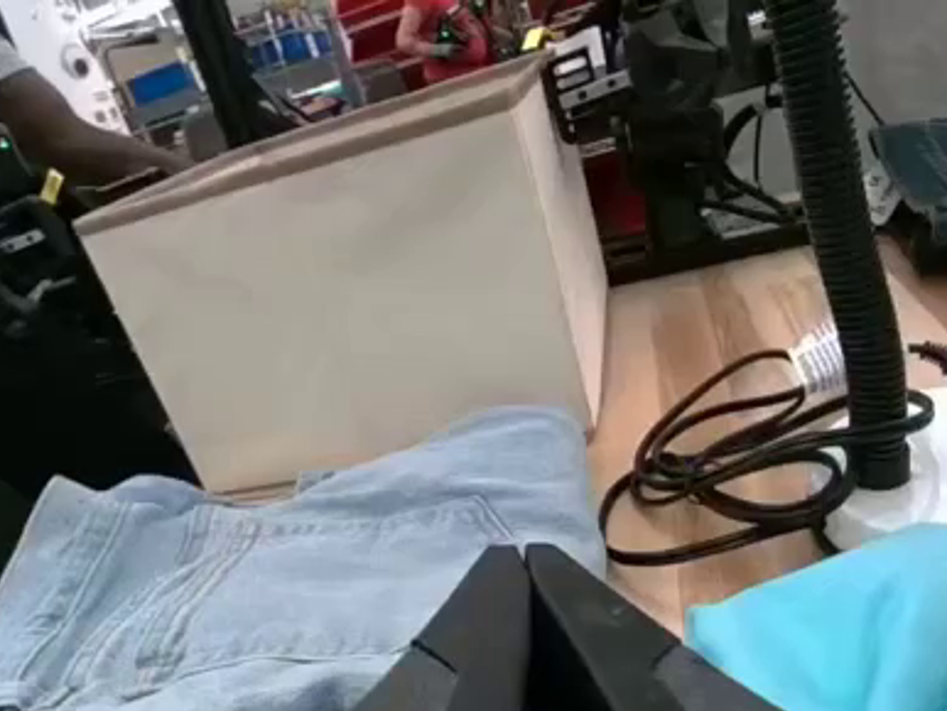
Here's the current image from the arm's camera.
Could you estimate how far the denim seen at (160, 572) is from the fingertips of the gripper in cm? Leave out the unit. 37.1
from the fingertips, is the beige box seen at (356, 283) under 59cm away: Yes
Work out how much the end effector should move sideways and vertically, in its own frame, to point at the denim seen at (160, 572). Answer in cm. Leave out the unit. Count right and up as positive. [-16.4, -16.4]
